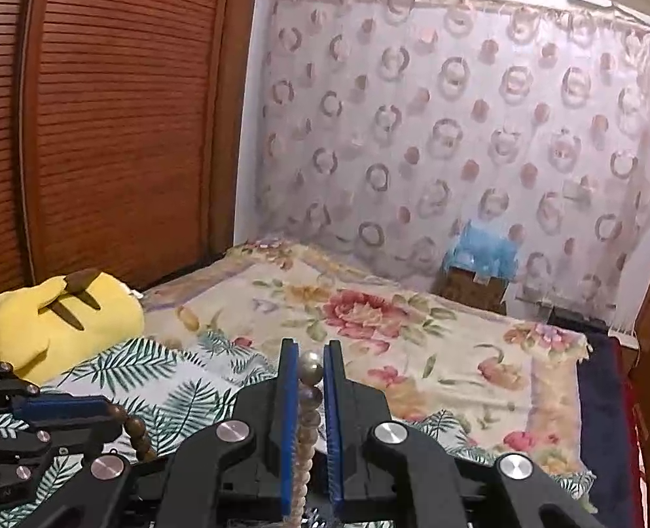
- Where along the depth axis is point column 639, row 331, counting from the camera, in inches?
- Somewhere near 65.4in.
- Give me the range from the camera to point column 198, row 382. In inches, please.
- About 19.8in from the camera.
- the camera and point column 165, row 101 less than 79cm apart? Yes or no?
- No.
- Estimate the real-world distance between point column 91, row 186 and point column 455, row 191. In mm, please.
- It comes to 1697mm.
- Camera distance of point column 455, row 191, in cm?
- Roughly 200.7cm from the viewpoint.
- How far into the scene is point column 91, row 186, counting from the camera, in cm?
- Roughly 94.4cm from the viewpoint.
